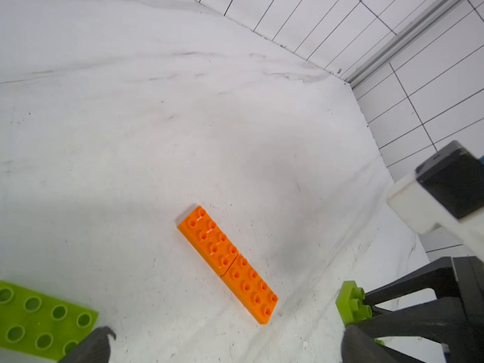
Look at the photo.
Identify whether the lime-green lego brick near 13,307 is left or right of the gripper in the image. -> left
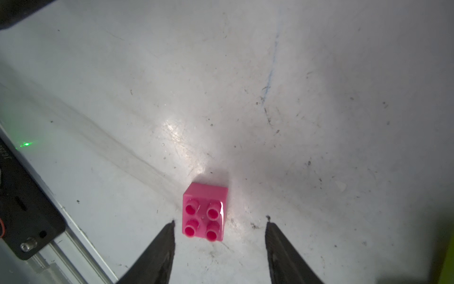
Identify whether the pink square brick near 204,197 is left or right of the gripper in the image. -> left
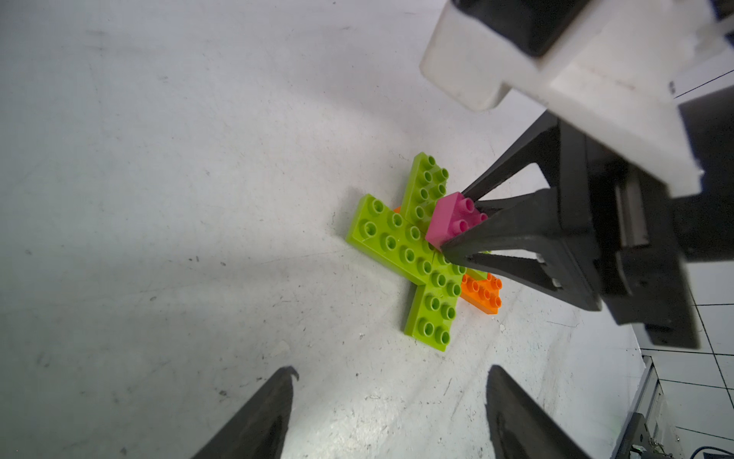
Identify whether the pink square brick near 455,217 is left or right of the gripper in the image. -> right
